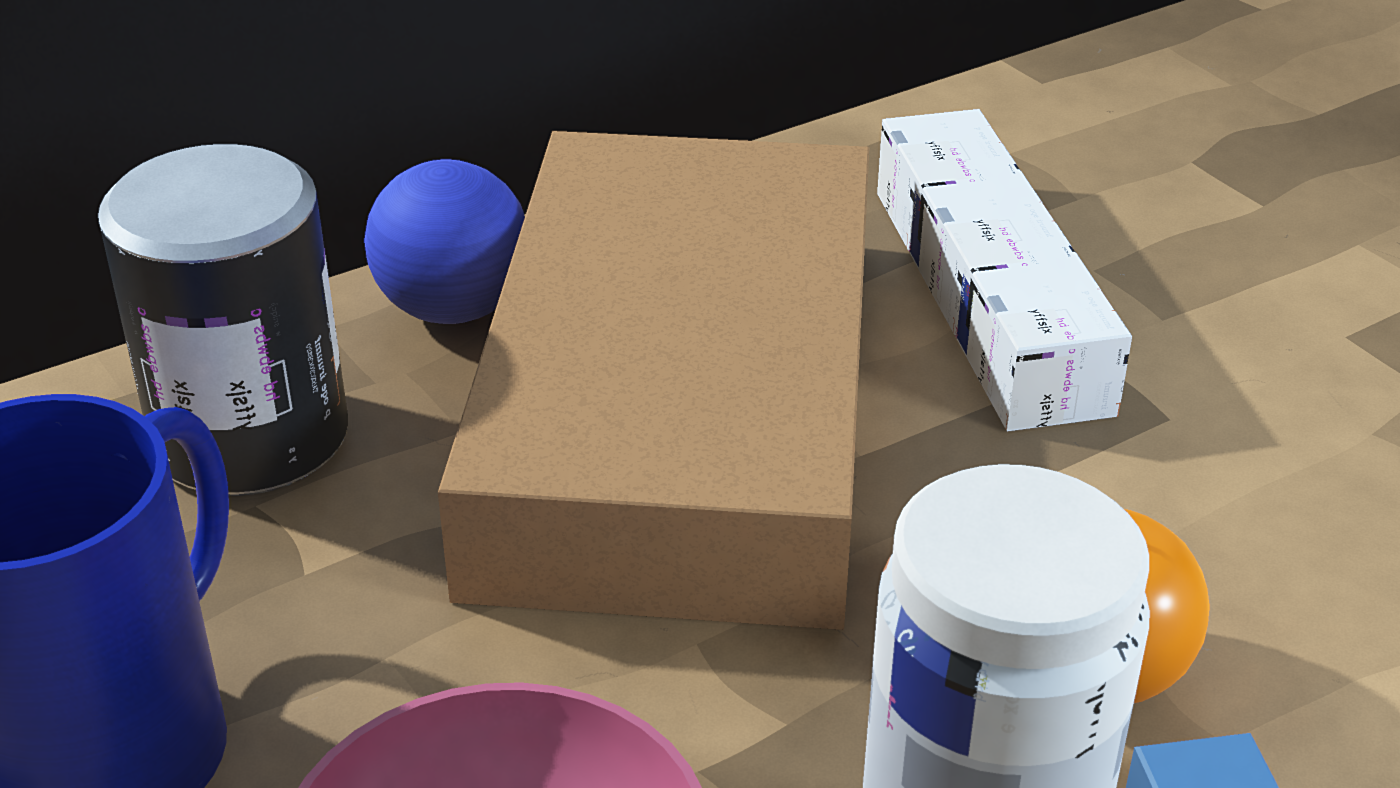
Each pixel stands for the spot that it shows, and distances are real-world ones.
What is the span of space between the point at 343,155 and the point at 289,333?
506mm

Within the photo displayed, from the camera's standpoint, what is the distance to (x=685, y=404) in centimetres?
65.4

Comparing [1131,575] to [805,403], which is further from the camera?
[805,403]

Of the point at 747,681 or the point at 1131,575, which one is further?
the point at 747,681

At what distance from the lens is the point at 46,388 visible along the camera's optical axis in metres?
0.745

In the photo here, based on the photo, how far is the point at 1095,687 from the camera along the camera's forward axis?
1.469 feet

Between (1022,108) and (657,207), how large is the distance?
253 mm

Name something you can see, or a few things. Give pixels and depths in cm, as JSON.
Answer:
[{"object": "jar", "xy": [1007, 635], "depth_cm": 43.7}, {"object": "ball", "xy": [443, 240], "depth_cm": 73.5}]

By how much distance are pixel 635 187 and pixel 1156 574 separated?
0.288m

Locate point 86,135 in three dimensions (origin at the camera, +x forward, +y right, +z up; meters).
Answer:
(1.046, -0.341, 0.143)

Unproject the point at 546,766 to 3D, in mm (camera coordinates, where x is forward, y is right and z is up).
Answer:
(574, -47, -113)

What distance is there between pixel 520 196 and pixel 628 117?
0.090 meters

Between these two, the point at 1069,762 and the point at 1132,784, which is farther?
the point at 1132,784

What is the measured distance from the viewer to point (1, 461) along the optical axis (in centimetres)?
56.1

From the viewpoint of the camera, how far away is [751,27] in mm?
1269

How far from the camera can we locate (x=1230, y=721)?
60.6 cm

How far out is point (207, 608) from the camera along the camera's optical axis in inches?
25.45

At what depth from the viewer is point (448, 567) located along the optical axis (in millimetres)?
638
